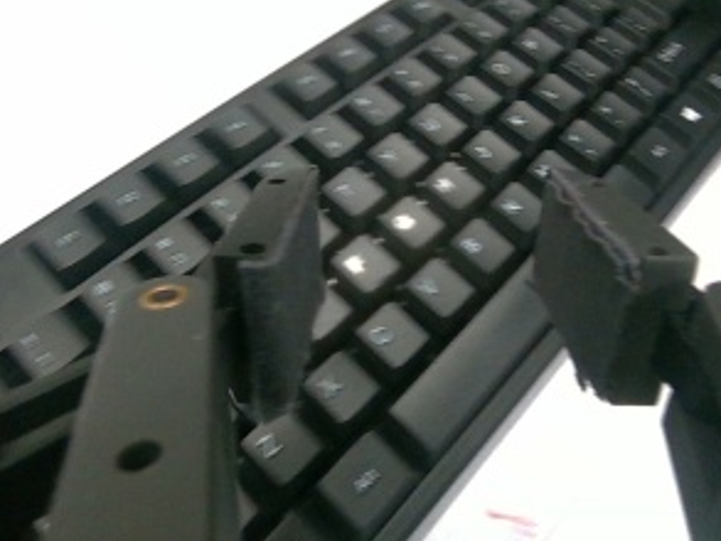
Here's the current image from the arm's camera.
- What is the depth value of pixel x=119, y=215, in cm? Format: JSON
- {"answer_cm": 14.9}
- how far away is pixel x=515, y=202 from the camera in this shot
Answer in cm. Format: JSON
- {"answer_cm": 15.8}
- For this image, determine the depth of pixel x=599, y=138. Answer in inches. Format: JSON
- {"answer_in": 6.7}
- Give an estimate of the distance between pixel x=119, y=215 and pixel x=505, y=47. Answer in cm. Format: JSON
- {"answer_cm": 14.3}
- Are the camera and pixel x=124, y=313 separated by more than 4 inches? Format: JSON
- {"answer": false}
